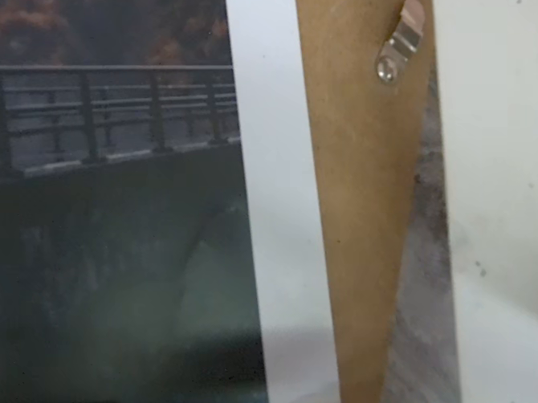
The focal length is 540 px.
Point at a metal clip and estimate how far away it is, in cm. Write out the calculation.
Pixel: (397, 46)
Endpoints: (383, 82), (421, 3)
Apparent size = √((421 − 383)² + (82 − 3)²) = 88 px
Actual size ≈ 2.4 cm
Distance from the camera = focal length × actual size ÷ apparent size = 540 × 2.4 ÷ 88 = 14.7 cm
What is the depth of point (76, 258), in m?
0.099
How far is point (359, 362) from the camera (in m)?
0.125
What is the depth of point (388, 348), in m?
0.129
